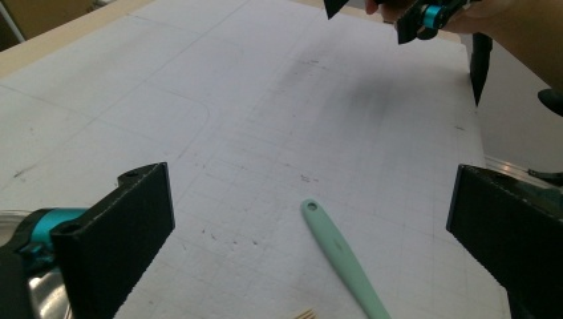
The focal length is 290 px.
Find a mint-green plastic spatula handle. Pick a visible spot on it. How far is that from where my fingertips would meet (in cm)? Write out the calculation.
Where the fingertips would meet: pixel (306, 178), depth ≈ 11.4 cm
Mint-green plastic spatula handle: pixel (333, 243), depth ≈ 21.1 cm
Ahead = object depth - fingertip depth = 21.1 - 11.4 = 9.7 cm
Right of the fingertips ≈ 2.9 cm
Down from the fingertips ≈ 5.5 cm
Total distance = √(ahead² + right² + down²) = √(9.7² + 2.9² + 5.5²) = 11.5 cm
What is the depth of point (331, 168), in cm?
26.8
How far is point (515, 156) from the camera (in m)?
1.231
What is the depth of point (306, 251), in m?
0.212
